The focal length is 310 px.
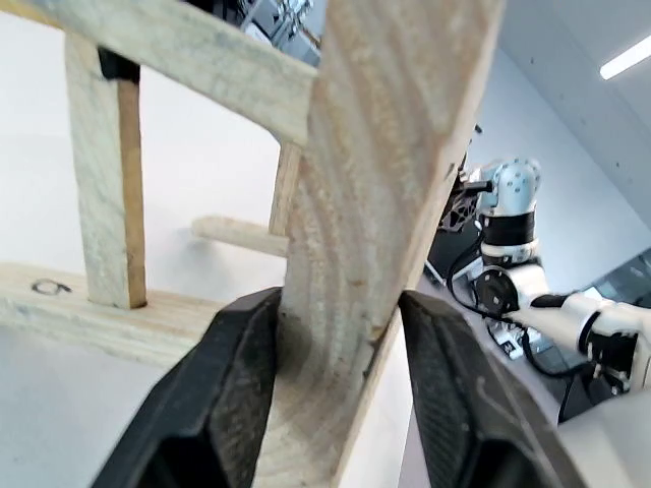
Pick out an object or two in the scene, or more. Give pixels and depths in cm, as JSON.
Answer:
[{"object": "seat board", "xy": [375, 223], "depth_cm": 7.0}, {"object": "crossbar", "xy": [184, 66], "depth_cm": 7.0}]

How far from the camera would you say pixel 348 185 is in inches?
2.71

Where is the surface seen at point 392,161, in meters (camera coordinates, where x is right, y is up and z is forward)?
(0.012, 0.023, 0.065)

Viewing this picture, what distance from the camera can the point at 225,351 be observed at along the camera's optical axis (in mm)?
62

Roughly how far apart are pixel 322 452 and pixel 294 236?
0.068 meters

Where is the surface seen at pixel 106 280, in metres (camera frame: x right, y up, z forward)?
(-0.077, -0.004, 0.104)

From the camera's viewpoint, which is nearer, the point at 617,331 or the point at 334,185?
the point at 334,185

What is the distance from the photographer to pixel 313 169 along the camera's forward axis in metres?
0.070

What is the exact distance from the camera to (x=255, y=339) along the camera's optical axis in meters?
0.071

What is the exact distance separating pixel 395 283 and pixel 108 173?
8.8cm

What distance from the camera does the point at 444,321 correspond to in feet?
0.234

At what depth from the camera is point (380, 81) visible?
0.062 m

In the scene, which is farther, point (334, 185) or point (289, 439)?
point (289, 439)

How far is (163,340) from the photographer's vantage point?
10.2cm

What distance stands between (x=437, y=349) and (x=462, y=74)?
0.055 m

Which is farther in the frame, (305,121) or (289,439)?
(289,439)

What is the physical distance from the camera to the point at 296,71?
0.217ft

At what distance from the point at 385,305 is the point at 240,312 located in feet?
0.117
